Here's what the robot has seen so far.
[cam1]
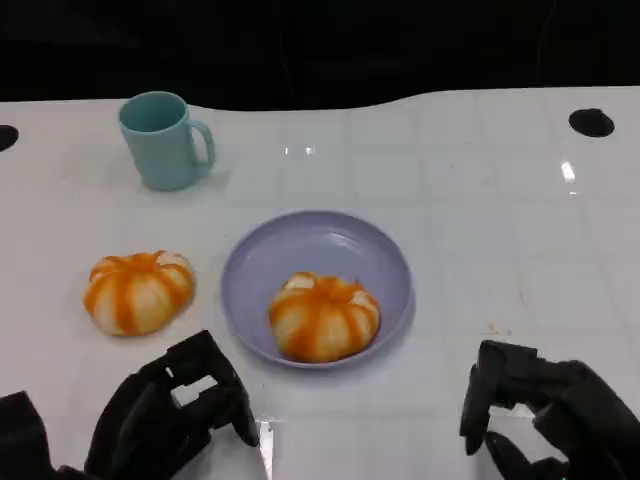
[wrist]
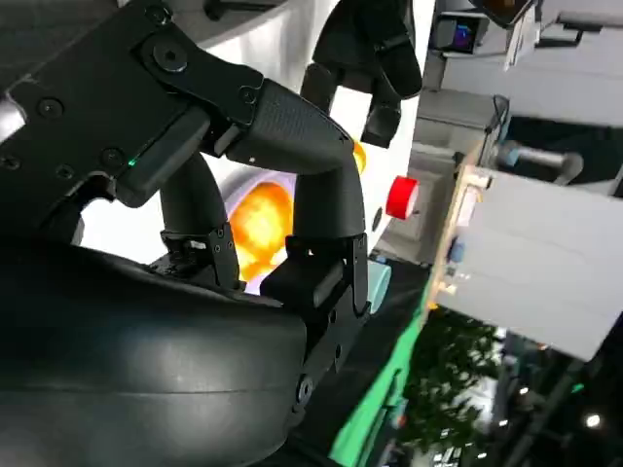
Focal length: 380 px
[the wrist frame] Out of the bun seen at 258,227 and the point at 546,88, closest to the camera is the bun seen at 258,227.
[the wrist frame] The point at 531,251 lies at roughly 2.1 meters from the camera.
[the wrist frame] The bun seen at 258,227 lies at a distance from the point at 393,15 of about 0.2 meters.
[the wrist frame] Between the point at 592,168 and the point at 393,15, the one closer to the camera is the point at 393,15.
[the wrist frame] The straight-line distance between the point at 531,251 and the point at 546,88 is 1.2 meters.
